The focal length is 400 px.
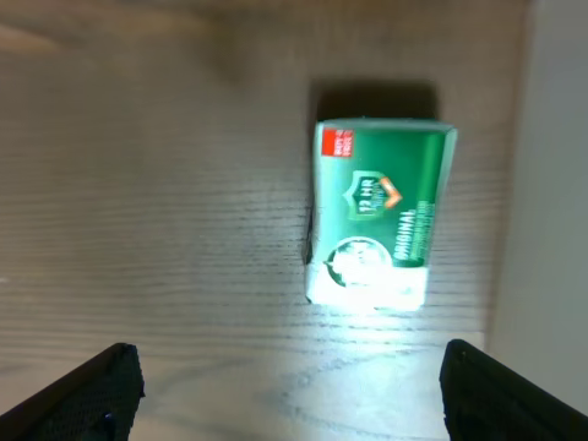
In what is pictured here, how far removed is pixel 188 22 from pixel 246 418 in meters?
0.234

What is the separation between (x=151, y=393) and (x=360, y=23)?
24.6 cm

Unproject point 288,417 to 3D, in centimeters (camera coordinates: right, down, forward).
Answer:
(-0.4, 12.8, 25.8)

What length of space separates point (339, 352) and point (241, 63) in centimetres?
16.8

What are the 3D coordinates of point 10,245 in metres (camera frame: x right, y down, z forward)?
(-0.158, 0.014, 0.215)

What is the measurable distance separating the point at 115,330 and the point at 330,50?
196 millimetres

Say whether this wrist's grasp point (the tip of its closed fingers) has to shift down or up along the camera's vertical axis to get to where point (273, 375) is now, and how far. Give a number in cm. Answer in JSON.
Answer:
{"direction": "down", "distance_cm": 6.2}

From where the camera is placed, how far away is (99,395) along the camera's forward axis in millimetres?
72

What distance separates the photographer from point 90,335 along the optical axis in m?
0.237

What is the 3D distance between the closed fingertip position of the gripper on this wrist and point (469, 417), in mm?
43

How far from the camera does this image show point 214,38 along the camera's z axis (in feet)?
0.566

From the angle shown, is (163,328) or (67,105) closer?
(67,105)

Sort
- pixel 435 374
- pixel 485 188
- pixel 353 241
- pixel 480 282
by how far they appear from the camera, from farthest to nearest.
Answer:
pixel 480 282 → pixel 485 188 → pixel 353 241 → pixel 435 374

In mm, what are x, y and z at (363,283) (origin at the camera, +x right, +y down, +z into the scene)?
(32, 29, 184)

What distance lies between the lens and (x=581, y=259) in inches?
8.22

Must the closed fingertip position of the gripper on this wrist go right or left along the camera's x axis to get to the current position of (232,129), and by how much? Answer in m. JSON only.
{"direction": "left", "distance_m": 0.025}

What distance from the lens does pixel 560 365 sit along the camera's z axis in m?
0.235

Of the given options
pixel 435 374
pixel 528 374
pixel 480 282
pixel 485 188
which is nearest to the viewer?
pixel 435 374

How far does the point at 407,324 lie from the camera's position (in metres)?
0.227

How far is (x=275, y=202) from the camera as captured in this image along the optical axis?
201 mm

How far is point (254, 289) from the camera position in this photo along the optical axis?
221mm

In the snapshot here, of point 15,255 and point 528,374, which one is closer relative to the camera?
point 15,255

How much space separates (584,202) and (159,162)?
209 millimetres

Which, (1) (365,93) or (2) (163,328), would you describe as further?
(2) (163,328)

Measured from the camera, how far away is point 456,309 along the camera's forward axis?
8.77 inches

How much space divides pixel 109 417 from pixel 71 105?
0.159 metres

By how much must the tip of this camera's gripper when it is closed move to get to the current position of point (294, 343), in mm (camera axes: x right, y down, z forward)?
(4, 39, 140)
